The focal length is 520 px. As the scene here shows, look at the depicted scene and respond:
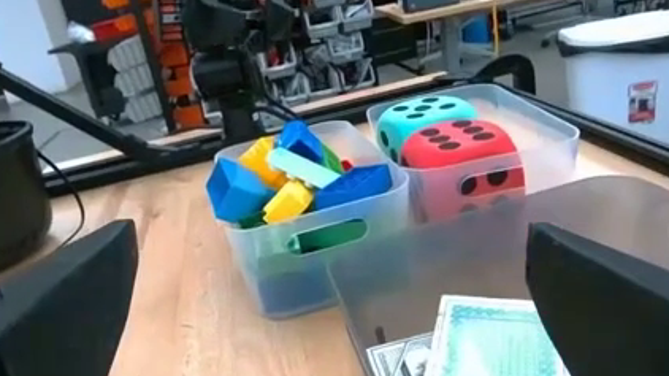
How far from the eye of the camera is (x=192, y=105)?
2.63m

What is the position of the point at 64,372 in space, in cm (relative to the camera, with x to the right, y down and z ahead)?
(-4.1, 2.8, 7.5)

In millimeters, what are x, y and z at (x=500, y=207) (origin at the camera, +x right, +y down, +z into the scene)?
(97, 11, 313)

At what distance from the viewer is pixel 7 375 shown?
6.2 centimetres

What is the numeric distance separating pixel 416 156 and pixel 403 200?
6.8 centimetres

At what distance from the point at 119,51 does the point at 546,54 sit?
3081mm

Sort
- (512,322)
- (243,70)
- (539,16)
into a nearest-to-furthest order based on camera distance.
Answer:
1. (512,322)
2. (243,70)
3. (539,16)

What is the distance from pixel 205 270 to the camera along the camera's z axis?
18.01 inches

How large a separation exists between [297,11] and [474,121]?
0.945 feet

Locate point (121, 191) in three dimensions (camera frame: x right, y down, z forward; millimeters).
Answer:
(-291, 4, 675)

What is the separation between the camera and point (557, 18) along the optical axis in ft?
14.84

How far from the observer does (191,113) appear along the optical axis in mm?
2646

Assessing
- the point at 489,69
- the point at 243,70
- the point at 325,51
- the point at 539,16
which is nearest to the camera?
the point at 243,70

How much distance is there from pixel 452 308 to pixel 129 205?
46.3 centimetres

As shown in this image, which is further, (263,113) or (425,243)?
(263,113)

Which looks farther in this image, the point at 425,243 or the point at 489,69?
the point at 489,69

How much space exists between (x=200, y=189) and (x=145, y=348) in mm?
287

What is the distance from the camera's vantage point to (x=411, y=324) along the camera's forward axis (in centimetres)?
31.5

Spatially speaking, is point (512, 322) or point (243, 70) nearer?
point (512, 322)

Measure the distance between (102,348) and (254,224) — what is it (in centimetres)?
31.2

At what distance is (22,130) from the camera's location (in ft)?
1.65

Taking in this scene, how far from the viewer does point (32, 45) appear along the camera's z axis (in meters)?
4.25

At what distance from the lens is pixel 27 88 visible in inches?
25.66
